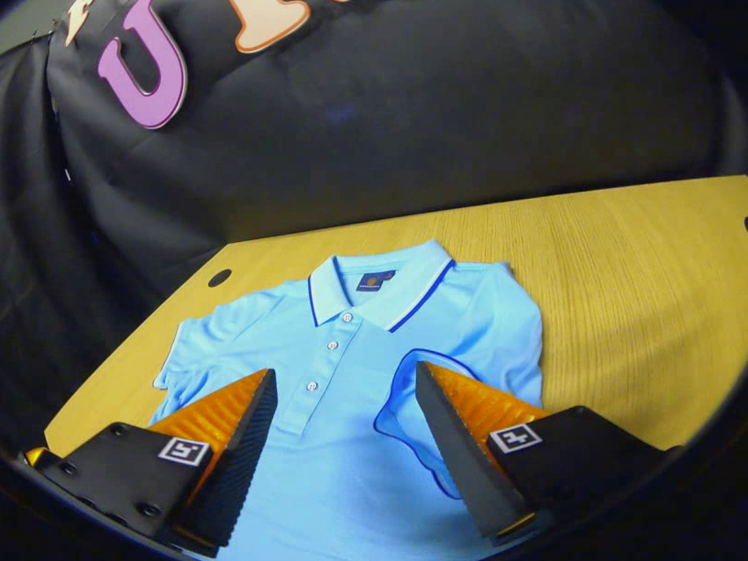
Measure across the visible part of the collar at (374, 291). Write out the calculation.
True span: about 14.5 cm
Opposite edges: (310, 302), (439, 281)
Apparent span = sqrt((439 - 310)^2 + (302 - 281)^2) = 131 px
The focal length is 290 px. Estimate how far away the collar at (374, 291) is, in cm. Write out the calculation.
Distance = focal length * true span / apparent span = 290 * 14.5 / 131 = 32.1 cm
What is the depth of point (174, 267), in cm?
74.0
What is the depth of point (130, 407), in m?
0.262
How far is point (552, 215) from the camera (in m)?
0.290
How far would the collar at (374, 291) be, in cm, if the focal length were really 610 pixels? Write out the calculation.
Distance = focal length * true span / apparent span = 610 * 14.5 / 131 = 67.5 cm
